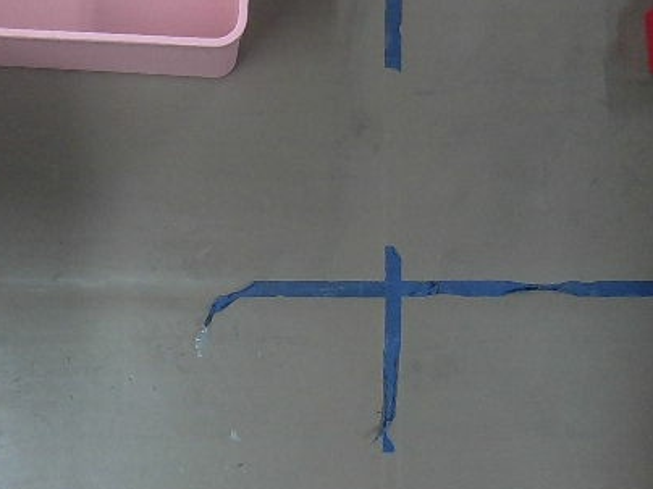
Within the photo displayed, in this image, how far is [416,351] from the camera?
1.533 ft

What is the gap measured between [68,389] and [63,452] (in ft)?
0.129

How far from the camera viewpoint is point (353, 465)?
46.3 centimetres

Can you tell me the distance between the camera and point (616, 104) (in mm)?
479

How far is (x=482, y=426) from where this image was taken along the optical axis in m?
0.470

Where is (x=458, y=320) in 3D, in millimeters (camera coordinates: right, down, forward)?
(81, 47, 470)

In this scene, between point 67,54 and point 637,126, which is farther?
point 637,126

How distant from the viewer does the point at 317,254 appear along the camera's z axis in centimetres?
46.3

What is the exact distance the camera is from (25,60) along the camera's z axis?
42.3 cm

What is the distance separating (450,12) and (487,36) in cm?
2.7

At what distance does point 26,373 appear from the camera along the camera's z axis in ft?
1.467

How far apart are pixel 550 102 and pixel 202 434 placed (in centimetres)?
29.5

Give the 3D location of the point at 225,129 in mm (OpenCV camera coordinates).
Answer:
(-62, -70, 459)

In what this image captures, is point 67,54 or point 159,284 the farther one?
point 159,284

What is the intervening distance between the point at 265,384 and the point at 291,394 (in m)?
0.017

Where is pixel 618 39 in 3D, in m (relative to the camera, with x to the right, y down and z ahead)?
(0.177, -0.125, 0.480)

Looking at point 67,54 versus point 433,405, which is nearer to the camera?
point 67,54

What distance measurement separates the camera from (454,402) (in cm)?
46.9

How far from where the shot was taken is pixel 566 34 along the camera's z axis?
0.477 metres

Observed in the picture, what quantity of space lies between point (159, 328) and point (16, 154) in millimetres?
137

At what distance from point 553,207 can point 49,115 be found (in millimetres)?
313
